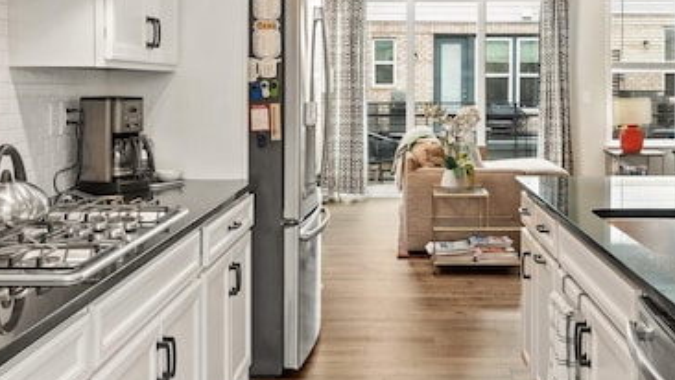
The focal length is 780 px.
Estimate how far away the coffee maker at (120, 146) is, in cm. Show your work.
Edges: (115, 96), (115, 194)
True size ~ 36.7 cm
Size in pixels = 194 - 96 = 98 px
Distance = focal length * true size / size in pixels = 780 * 36.7 / 98 = 292.1 cm
